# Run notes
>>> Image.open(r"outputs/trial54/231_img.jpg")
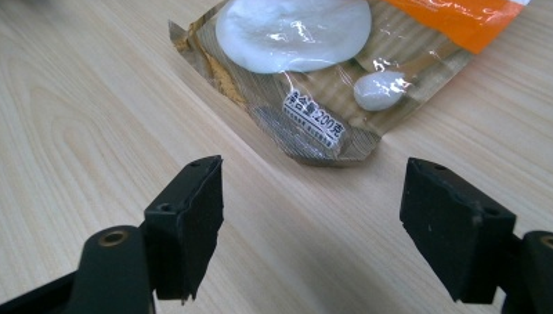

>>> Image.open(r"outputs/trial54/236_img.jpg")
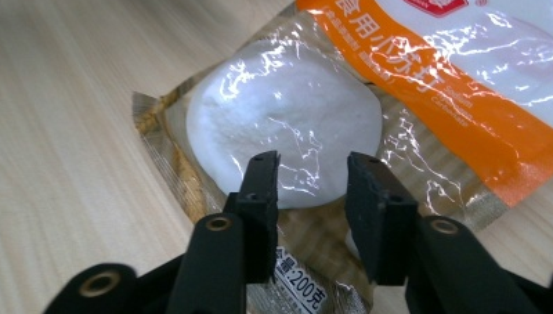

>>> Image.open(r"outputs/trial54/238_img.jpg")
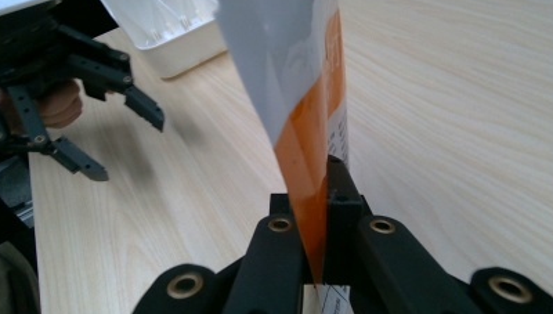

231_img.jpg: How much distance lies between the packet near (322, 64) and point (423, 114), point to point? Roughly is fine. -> about 61 millimeters
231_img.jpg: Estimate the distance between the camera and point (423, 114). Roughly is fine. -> about 159 millimeters
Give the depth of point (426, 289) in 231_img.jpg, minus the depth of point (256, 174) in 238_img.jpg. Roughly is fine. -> -140 millimeters
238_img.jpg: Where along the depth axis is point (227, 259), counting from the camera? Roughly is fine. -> about 217 millimeters
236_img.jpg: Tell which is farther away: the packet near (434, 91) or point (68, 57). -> point (68, 57)
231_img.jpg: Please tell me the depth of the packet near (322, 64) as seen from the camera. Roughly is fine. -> about 150 millimeters
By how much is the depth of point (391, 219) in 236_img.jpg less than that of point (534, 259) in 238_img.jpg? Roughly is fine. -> 109 millimeters
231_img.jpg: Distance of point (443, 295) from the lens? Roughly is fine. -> about 120 millimeters
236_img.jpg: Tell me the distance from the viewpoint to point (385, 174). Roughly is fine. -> about 81 millimeters
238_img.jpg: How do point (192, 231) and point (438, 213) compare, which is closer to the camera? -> point (438, 213)
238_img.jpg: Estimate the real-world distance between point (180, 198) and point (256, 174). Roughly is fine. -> about 69 millimeters
